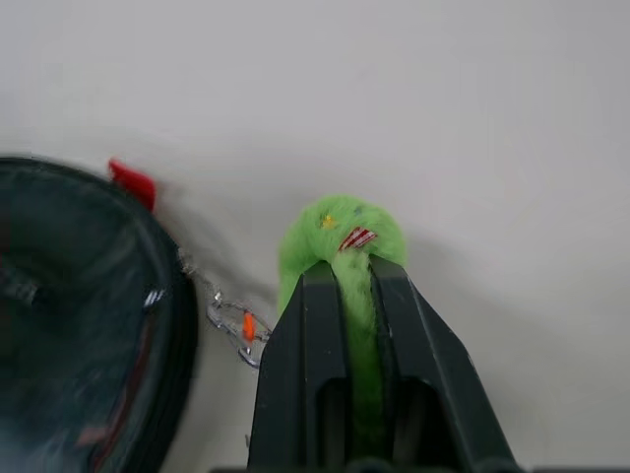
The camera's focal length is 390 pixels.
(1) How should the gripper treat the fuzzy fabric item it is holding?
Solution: Grip it gently but securely
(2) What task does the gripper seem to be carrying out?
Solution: Picking up or moving a soft fabric item
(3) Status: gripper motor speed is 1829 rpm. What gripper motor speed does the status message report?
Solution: 1829 rpm
(4) Which one is less deep in the scene, pixel (x=85, y=236) or pixel (x=46, y=450)?
Solution: pixel (x=46, y=450)
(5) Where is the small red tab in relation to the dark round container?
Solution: The red tab is at the upper right edge of the dark round container.
(6) Looking at this photo, would you say the spot near (x=340, y=237) is nearer to the camera than pixel (x=101, y=418)? Write 1 for yes and 0 for no.
Solution: 1
